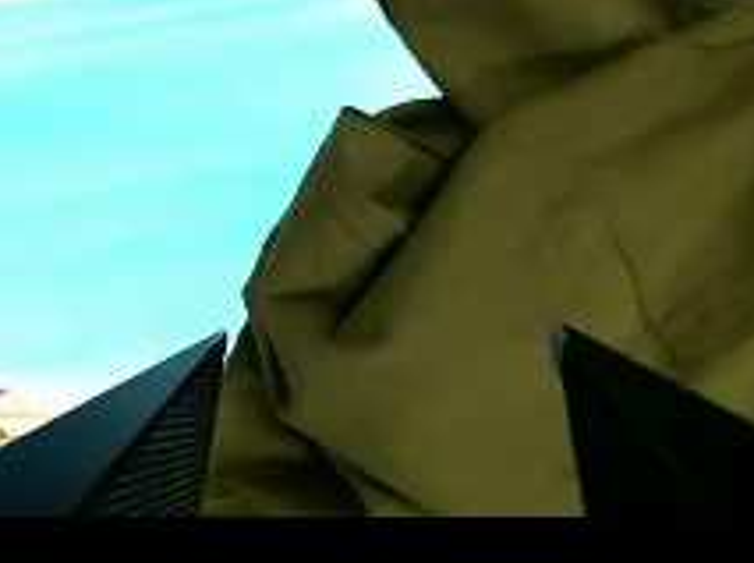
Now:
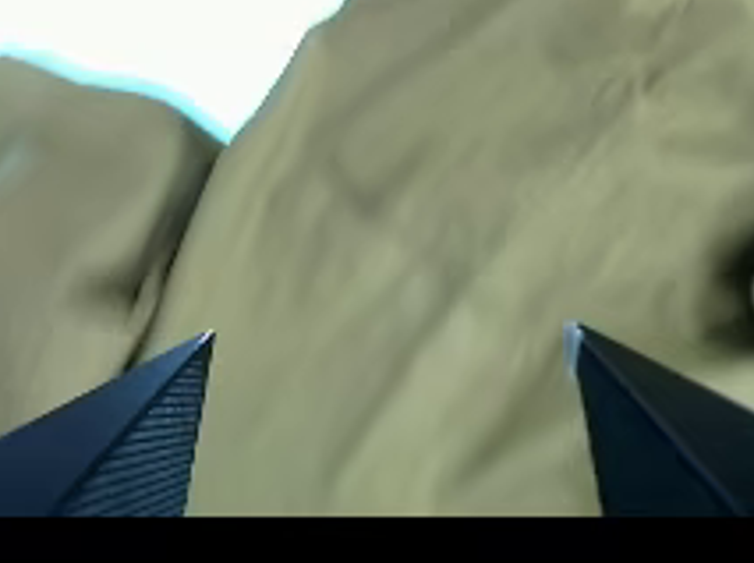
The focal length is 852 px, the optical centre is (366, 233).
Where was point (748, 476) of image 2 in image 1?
on the gripper
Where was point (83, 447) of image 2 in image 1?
on the gripper
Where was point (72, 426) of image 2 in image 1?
on the gripper
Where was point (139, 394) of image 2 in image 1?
on the gripper
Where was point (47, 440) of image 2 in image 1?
on the gripper
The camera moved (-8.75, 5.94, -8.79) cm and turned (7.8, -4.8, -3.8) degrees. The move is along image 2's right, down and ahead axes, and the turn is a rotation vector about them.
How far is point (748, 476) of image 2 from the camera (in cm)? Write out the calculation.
Same point in image 1: it moves with the camera, so can't triangulate
Depth ≈ 7.8 cm
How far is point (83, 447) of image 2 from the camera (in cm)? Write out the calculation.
Same point in image 1: it moves with the camera, so can't triangulate
Depth ≈ 8.4 cm
